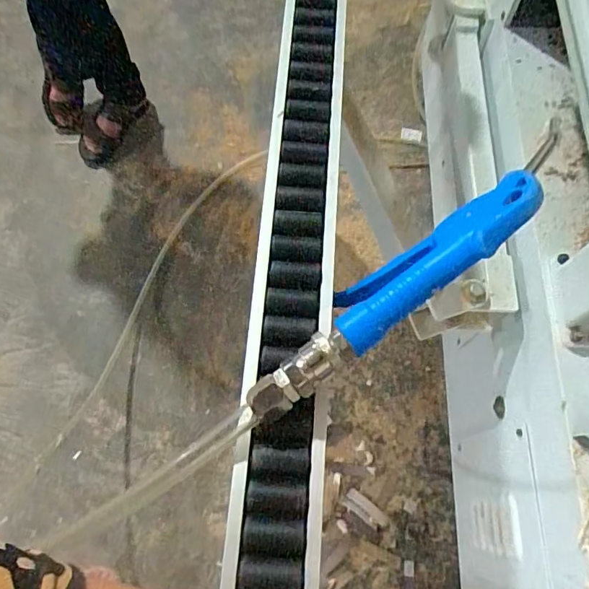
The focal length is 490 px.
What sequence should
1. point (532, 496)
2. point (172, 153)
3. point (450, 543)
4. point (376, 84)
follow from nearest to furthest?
point (532, 496), point (450, 543), point (172, 153), point (376, 84)

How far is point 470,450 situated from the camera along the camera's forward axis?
862mm

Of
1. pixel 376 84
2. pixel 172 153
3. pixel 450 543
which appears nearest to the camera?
pixel 450 543

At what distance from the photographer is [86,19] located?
4.261 feet

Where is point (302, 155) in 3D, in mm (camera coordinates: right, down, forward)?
(6, -94, 329)

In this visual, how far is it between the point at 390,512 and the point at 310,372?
0.96m

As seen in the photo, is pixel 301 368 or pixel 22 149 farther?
pixel 22 149

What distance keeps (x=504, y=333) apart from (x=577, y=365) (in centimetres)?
18.4

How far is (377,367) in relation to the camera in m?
1.22

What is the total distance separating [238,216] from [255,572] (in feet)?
4.28

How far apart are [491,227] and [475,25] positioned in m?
1.02

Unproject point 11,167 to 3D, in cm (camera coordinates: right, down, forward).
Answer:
(-86.6, -38.9, 151.3)

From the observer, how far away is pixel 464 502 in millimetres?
842

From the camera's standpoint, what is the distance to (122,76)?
4.617ft

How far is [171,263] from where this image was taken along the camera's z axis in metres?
1.40

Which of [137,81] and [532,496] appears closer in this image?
[532,496]

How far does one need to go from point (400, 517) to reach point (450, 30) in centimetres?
114.2

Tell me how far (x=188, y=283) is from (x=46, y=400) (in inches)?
17.91

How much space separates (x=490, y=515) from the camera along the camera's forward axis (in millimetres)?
763

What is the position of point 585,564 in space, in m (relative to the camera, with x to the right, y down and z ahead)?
(0.313, 0.291, 0.515)

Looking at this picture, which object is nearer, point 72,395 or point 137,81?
point 72,395

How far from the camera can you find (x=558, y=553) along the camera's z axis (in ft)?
1.91

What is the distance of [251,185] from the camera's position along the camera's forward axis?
1604mm
